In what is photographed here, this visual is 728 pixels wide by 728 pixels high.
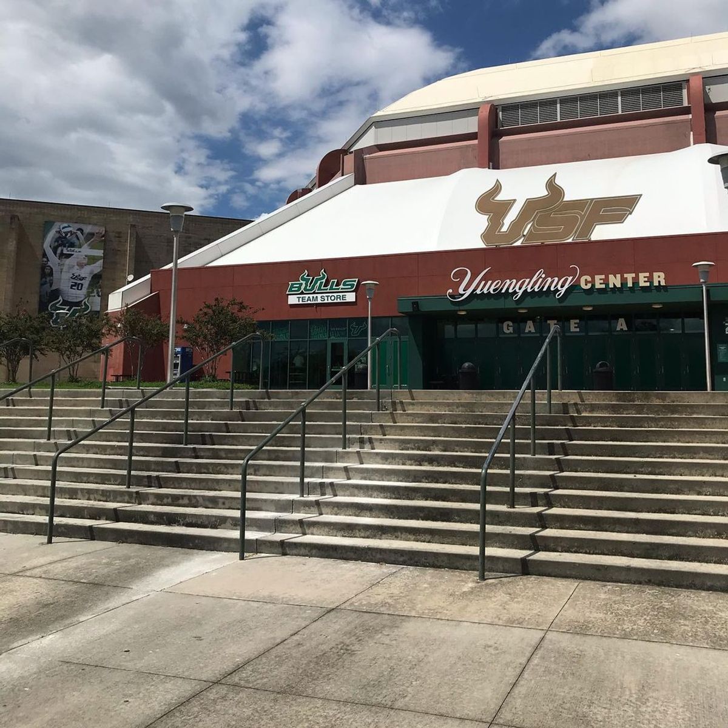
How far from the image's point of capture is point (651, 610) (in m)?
5.31

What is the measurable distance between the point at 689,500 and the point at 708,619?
2127 mm

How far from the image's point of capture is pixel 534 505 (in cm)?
757

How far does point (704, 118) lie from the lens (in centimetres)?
3147

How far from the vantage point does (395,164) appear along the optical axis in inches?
1427

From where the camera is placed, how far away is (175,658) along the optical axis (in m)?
4.60

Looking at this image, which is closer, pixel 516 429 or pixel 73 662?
pixel 73 662

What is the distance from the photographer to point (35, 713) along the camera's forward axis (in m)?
3.81

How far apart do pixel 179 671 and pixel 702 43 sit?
141 ft

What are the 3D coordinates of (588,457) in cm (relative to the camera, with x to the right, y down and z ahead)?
(280, 117, 825)

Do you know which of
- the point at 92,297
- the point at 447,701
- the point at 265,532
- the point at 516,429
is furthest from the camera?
the point at 92,297

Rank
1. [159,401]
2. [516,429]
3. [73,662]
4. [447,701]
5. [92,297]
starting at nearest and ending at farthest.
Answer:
[447,701] < [73,662] < [516,429] < [159,401] < [92,297]

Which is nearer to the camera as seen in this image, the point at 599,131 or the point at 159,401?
the point at 159,401

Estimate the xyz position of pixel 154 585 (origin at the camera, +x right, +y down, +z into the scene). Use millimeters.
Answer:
(-2010, 2127, 6355)

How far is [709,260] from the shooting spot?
22.4 metres

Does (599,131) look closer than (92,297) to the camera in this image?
Yes

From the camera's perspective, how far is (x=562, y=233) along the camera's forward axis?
25797mm

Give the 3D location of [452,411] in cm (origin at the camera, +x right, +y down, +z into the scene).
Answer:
(137, 74, 1028)

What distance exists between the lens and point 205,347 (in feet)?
81.8

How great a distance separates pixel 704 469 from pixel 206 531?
588 cm

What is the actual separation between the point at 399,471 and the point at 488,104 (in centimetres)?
3153

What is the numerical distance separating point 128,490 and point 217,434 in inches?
69.7

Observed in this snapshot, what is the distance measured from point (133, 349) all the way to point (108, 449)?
17682 millimetres
